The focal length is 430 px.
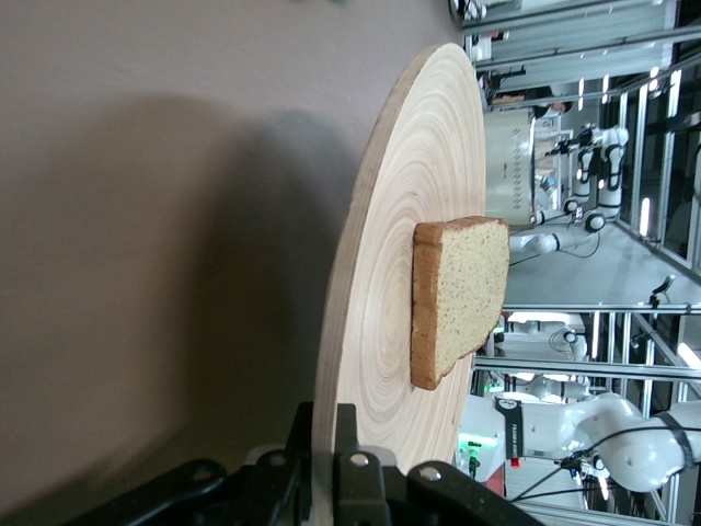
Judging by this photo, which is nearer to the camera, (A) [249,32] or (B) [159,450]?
(B) [159,450]

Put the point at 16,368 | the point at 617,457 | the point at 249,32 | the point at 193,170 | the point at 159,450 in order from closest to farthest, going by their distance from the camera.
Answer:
1. the point at 16,368
2. the point at 159,450
3. the point at 193,170
4. the point at 249,32
5. the point at 617,457

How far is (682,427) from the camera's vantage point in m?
0.810

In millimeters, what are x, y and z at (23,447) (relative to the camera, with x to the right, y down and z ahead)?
(-83, 45, 106)

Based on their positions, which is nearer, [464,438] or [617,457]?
[617,457]

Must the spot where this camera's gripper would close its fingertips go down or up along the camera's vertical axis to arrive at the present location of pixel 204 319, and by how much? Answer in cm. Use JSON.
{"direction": "up", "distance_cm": 4.1}

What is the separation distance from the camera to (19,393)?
105mm

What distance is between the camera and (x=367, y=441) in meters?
0.213

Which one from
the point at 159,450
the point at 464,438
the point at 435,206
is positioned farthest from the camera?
the point at 464,438

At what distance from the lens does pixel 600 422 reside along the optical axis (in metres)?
0.871

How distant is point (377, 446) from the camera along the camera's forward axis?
0.746 feet

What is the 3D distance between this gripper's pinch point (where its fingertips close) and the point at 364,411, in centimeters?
4.7

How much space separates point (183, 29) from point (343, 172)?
0.175 m

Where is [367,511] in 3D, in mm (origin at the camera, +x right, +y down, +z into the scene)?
(3, 52, 89)

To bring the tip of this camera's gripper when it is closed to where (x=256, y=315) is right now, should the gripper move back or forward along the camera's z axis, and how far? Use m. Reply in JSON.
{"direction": "forward", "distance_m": 0.045}

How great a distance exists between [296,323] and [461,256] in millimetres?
122

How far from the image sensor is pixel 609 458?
0.806 metres

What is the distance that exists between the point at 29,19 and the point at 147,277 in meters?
0.077

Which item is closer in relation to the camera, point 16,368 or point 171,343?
point 16,368

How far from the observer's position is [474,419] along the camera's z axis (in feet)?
3.074

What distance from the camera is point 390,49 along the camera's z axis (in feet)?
1.558

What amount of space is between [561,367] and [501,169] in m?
0.988

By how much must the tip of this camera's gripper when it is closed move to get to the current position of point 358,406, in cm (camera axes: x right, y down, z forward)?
(1.3, 0.2, 3.4)

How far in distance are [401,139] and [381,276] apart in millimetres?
70

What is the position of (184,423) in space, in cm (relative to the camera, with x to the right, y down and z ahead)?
(-6.4, 5.9, 16.0)

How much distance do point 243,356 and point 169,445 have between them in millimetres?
53

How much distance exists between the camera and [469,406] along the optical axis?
971 millimetres
